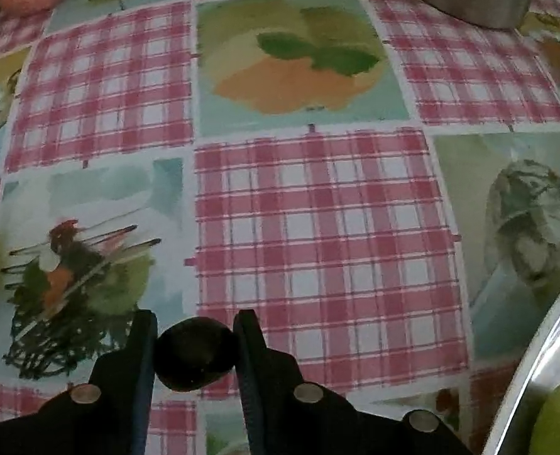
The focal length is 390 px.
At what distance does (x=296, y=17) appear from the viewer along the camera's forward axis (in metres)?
0.23

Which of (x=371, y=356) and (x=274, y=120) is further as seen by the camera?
(x=274, y=120)

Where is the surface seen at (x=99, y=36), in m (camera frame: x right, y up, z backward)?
(-0.120, 0.137, -0.225)

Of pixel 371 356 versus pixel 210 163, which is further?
pixel 210 163

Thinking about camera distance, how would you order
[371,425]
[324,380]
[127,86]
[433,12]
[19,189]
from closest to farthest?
[371,425], [324,380], [19,189], [127,86], [433,12]

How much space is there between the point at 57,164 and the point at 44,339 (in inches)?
3.94

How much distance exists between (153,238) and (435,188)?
0.467 ft

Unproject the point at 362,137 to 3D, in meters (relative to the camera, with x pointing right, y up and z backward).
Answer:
(0.044, 0.045, -0.194)

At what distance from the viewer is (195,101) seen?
0.663 feet

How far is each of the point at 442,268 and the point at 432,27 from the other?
6.41 inches

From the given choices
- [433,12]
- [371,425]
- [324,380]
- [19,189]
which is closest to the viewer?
[371,425]

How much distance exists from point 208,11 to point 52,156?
0.462 feet

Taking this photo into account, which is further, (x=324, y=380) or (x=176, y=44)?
(x=176, y=44)

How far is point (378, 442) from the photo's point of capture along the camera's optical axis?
0.234 ft

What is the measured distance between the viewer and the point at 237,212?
0.18 metres

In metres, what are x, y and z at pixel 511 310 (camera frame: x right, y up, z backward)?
(0.117, -0.039, -0.164)

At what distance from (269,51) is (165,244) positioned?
12.9 cm

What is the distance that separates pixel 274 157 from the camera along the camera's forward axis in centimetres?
19.0

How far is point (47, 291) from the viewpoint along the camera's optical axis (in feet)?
0.55

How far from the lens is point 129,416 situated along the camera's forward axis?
0.07 meters

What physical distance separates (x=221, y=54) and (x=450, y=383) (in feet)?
0.70

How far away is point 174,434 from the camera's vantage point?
146 mm

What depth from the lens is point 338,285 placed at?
169mm
